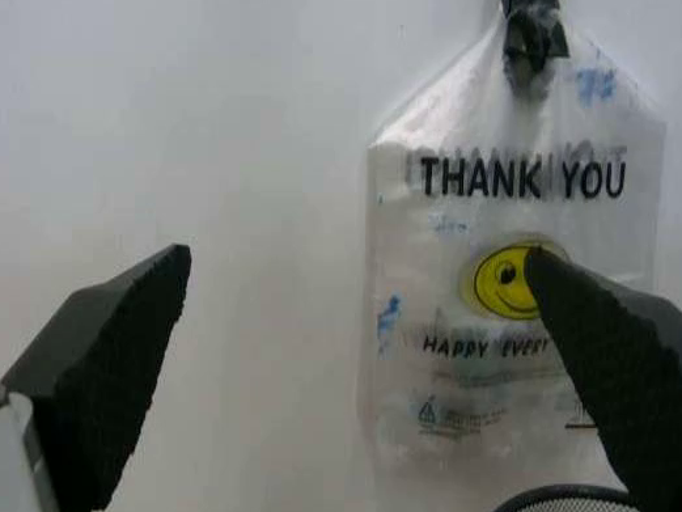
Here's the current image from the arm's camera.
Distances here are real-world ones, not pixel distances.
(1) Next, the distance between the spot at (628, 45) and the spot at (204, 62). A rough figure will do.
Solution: 45 centimetres.
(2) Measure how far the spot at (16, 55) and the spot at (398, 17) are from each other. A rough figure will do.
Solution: 40 centimetres.
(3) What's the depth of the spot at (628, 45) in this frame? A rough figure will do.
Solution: 47 centimetres.
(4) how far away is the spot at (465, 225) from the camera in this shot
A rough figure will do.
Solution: 46 centimetres.
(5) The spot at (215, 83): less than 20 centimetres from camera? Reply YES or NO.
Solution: NO.
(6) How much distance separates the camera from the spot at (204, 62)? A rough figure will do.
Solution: 44 centimetres.
